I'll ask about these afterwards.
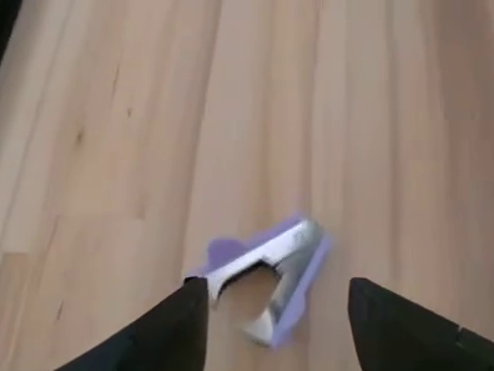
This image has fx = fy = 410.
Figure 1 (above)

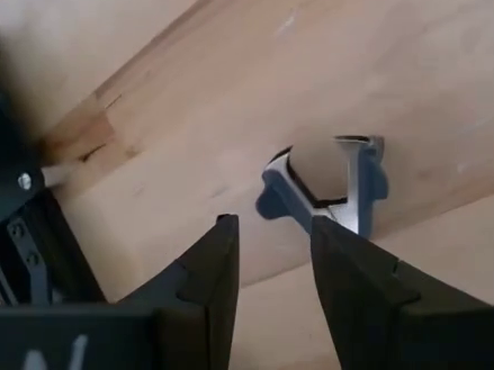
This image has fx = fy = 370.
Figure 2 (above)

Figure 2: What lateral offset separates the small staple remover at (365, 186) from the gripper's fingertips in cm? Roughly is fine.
4 centimetres to the right
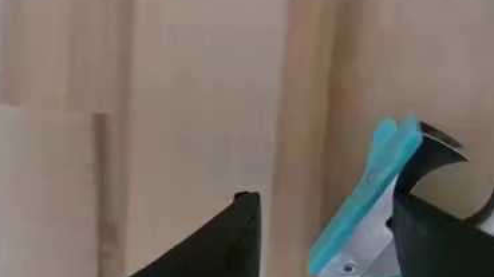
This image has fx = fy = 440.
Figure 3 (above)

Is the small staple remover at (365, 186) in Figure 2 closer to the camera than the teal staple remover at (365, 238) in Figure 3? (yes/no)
no
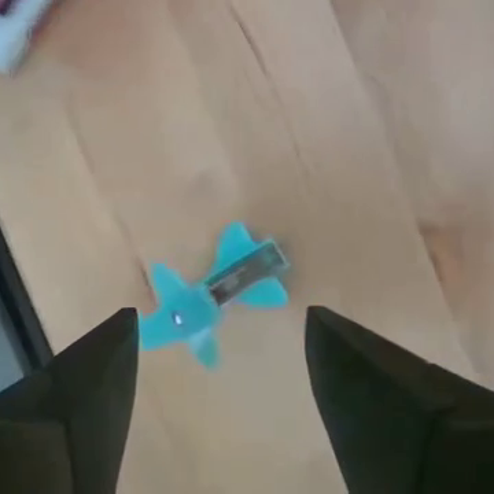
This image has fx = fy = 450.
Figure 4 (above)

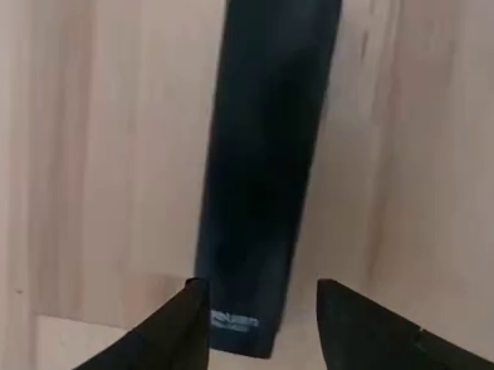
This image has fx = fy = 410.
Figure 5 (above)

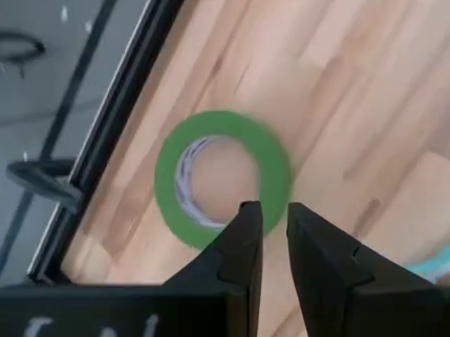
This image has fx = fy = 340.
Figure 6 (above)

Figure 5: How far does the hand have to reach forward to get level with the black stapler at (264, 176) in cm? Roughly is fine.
2 centimetres
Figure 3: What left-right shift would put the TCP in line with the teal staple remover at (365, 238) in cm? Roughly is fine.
1 centimetre to the right
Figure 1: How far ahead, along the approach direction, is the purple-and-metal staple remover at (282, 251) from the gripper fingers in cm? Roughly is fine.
6 centimetres
